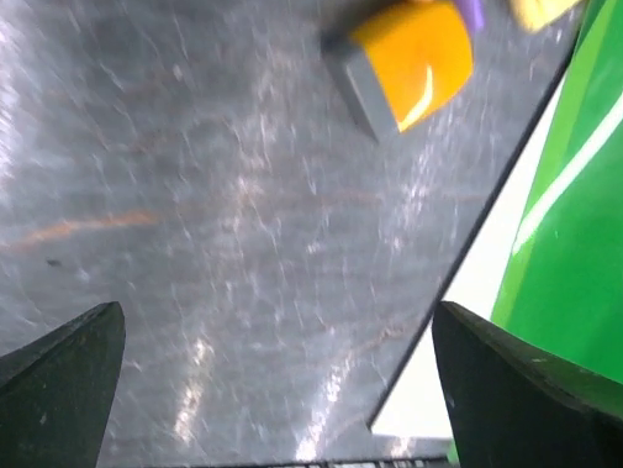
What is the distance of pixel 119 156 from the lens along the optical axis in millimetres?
216

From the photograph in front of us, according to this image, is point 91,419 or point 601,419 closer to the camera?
point 601,419

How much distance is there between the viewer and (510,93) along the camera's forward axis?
263mm

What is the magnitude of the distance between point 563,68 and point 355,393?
21.5cm

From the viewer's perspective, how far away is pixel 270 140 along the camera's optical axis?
23.4 centimetres

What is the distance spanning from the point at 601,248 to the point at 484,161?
0.109 meters

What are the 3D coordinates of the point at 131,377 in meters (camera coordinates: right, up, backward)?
(-0.095, -0.075, -0.273)

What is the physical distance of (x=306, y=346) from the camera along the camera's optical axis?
301mm

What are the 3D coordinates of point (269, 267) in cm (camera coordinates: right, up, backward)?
(-2.1, -1.7, -26.6)

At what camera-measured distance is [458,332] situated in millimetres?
128

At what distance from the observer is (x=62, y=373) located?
0.102m

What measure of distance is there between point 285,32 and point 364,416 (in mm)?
244

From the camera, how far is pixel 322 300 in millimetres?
288

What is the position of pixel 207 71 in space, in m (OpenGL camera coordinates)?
(-0.041, 0.065, -0.211)

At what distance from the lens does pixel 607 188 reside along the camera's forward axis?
1.006ft

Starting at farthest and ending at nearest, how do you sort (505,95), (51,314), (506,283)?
(506,283)
(505,95)
(51,314)

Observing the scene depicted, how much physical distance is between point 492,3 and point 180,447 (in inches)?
11.23

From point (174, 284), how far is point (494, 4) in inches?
7.56

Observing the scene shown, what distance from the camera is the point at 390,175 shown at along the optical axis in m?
0.263

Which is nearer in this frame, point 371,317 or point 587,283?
point 371,317

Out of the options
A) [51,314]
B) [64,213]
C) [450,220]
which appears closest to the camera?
[64,213]

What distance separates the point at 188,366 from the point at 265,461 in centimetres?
10.2

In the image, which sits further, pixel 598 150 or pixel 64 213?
pixel 598 150
